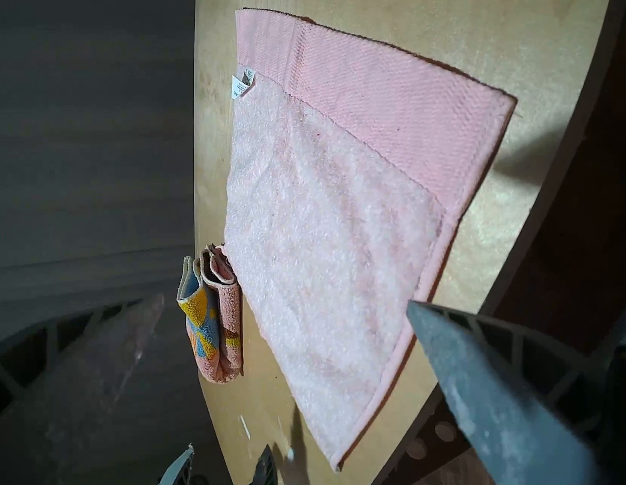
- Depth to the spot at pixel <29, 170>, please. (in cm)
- ~98.7 centimetres.
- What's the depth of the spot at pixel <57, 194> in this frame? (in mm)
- ~1074 millimetres.
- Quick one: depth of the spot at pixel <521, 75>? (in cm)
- ~13.6 centimetres.
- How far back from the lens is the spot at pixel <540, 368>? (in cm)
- ~7.5 centimetres.
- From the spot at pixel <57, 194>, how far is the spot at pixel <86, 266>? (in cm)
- ~31.5 centimetres.
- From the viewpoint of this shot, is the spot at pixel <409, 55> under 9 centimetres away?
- No.
